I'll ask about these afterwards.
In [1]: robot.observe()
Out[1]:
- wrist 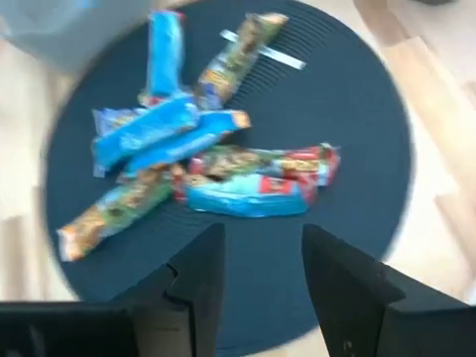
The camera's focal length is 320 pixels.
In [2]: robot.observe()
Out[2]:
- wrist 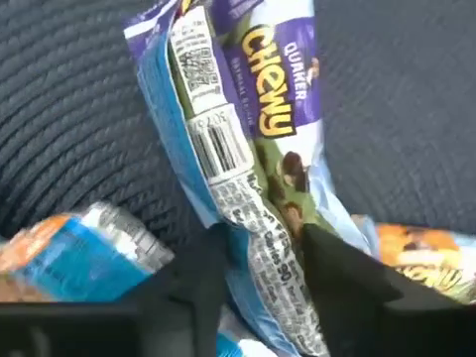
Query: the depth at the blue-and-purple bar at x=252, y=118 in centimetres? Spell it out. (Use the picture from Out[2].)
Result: Nine centimetres
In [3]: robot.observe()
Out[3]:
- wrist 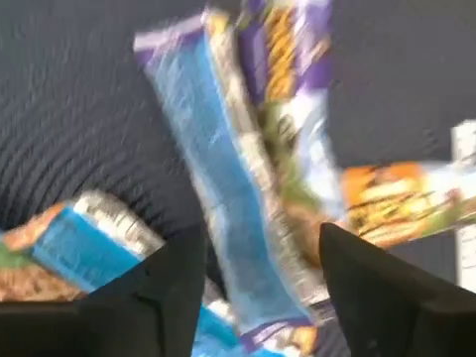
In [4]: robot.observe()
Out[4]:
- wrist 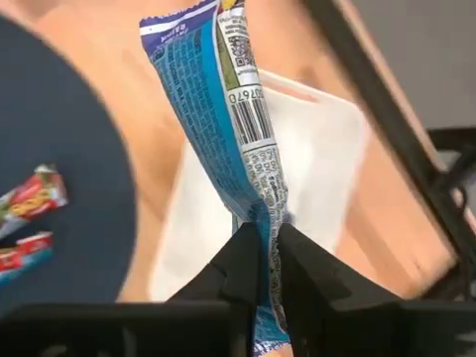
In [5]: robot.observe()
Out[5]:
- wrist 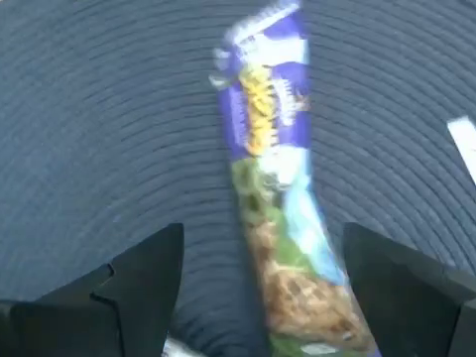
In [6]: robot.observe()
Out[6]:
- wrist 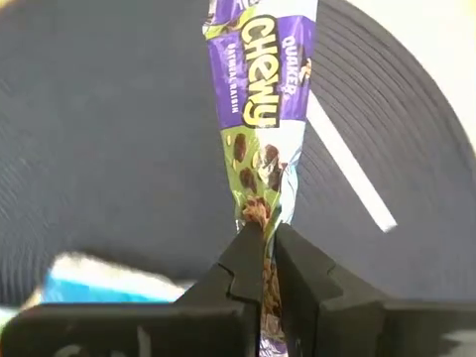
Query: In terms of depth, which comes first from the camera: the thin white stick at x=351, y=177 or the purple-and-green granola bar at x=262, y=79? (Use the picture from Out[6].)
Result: The purple-and-green granola bar
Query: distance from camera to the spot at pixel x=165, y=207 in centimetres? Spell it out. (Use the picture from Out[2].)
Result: Twelve centimetres
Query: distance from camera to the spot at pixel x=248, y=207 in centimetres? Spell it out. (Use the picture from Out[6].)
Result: Ten centimetres
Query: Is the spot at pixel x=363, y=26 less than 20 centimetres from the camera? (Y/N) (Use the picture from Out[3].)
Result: Y
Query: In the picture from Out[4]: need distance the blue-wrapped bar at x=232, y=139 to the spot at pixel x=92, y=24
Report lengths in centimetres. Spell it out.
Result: Twenty-seven centimetres
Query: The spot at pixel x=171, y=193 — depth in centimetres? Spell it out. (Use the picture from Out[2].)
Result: Twelve centimetres
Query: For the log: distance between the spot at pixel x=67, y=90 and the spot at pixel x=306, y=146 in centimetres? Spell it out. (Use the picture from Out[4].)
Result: Twenty-three centimetres
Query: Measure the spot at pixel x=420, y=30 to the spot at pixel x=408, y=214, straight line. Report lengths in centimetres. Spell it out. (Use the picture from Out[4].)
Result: One hundred sixteen centimetres
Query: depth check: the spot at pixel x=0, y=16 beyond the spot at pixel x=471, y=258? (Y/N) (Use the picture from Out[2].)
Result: N
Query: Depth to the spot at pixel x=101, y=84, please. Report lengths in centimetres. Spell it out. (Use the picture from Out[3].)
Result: Fourteen centimetres
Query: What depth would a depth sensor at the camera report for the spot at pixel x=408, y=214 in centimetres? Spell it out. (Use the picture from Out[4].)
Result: Thirty-seven centimetres
